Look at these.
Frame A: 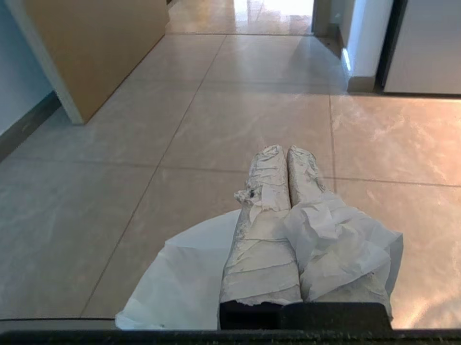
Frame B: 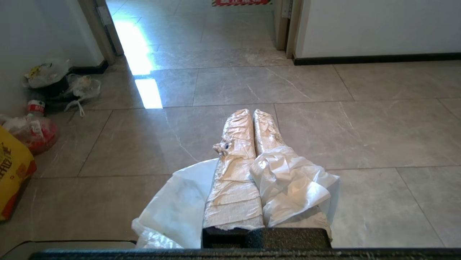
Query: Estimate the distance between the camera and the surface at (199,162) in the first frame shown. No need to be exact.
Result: 113 centimeters
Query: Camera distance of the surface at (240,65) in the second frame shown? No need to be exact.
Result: 145 centimeters
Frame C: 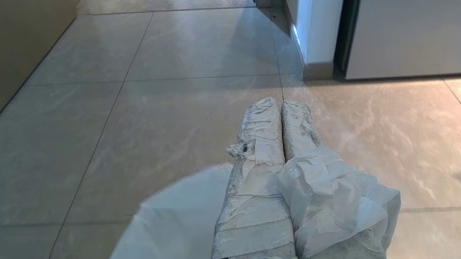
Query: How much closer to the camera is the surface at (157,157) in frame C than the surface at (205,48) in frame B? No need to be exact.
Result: 65 centimeters
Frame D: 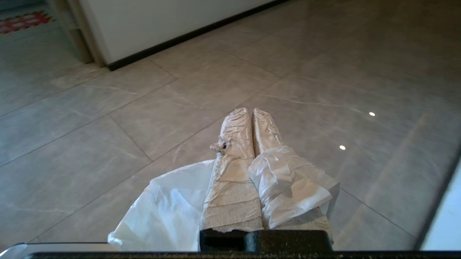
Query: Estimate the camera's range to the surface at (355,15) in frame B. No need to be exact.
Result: 124 centimeters
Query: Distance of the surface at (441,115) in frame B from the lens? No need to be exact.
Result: 108 centimeters
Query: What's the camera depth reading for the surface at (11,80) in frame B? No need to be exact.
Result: 105 centimeters
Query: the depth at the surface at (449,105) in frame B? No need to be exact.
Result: 112 centimeters
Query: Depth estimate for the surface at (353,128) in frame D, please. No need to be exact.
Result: 106 centimeters
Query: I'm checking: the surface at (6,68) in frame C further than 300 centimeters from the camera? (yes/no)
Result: no
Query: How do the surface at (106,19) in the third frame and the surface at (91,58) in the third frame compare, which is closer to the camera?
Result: the surface at (91,58) in the third frame
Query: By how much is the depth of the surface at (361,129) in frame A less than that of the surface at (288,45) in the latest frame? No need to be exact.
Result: 47 centimeters
